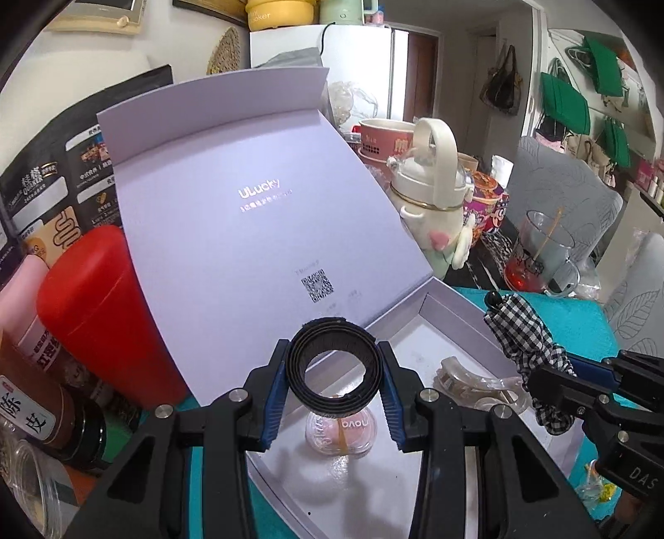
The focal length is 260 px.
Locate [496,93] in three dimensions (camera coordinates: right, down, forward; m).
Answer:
(1.244, -1.410, 1.212)

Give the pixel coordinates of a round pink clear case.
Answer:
(341, 431)

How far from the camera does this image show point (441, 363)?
19.1 centimetres

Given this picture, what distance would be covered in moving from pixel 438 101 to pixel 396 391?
3739 millimetres

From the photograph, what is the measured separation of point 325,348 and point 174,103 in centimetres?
21.3

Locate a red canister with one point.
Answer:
[104,315]

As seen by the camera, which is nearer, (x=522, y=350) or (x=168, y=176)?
(x=522, y=350)

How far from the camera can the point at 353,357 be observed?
20.1 cm

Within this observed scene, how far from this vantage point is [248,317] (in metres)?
0.156

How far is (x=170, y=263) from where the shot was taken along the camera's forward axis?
5.73 inches

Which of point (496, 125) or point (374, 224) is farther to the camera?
point (496, 125)

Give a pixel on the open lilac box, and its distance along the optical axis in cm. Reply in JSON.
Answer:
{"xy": [452, 307], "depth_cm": 22.2}

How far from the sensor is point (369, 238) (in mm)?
207

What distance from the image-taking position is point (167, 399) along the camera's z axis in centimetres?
17.3

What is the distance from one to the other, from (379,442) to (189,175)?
0.258m

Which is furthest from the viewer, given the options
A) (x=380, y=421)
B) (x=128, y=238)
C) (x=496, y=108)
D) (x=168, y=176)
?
(x=496, y=108)

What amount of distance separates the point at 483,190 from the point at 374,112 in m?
0.344

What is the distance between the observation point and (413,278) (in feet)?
0.703

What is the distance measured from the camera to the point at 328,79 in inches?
23.78

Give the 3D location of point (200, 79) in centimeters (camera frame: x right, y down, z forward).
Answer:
(-10.3, -16.0, 13.4)
